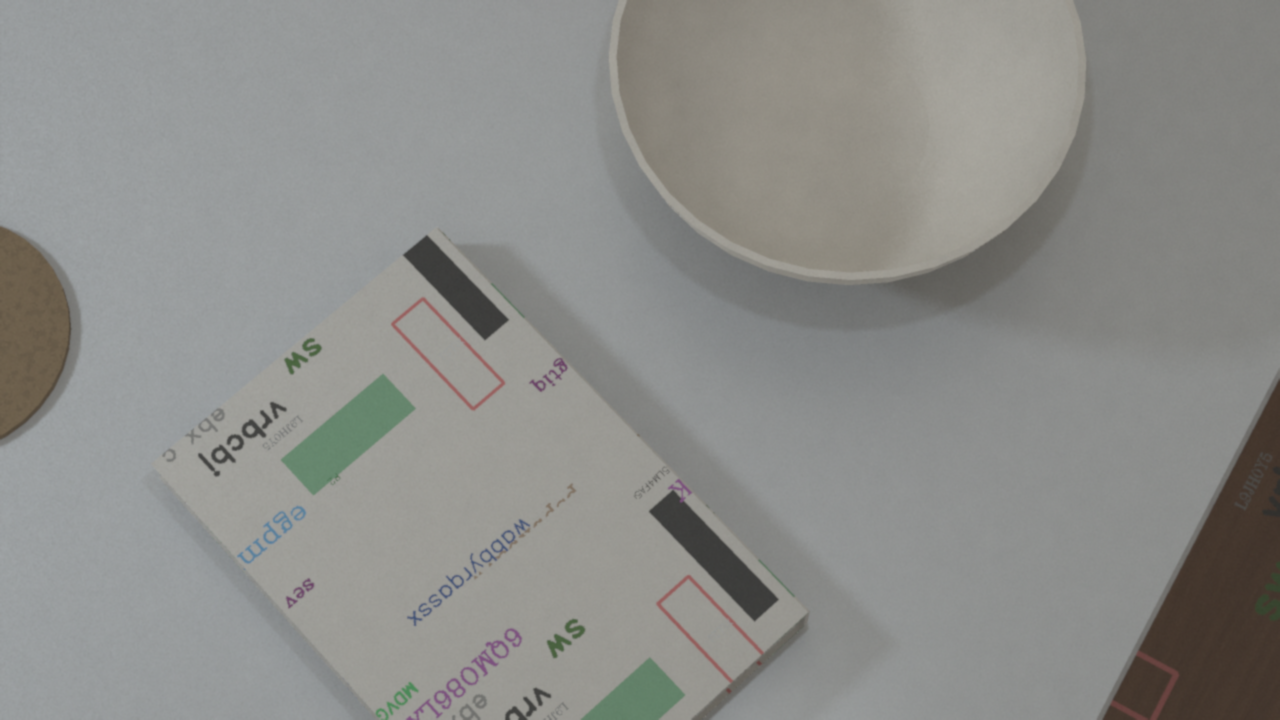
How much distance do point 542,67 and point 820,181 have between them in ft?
0.413

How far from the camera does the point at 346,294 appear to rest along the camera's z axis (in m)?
1.076

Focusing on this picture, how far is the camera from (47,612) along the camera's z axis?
1032 mm

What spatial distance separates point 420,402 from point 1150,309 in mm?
294

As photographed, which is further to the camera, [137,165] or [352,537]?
[137,165]

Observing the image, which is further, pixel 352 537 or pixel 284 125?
pixel 284 125

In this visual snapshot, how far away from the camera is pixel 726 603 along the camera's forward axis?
1.012 m

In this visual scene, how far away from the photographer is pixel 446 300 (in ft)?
3.459

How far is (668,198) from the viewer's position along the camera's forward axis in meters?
1.019

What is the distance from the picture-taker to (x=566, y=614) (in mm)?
1010

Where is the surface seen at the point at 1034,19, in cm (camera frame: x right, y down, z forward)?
(15.8, -13.6, 106.9)

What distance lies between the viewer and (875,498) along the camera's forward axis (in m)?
1.045

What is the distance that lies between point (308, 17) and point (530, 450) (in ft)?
0.722

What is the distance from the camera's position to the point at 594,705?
3.276 feet

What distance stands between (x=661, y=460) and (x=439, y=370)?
0.309ft

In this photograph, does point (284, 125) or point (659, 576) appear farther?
point (284, 125)

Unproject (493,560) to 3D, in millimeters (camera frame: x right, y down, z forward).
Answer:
(-56, 76, 1018)
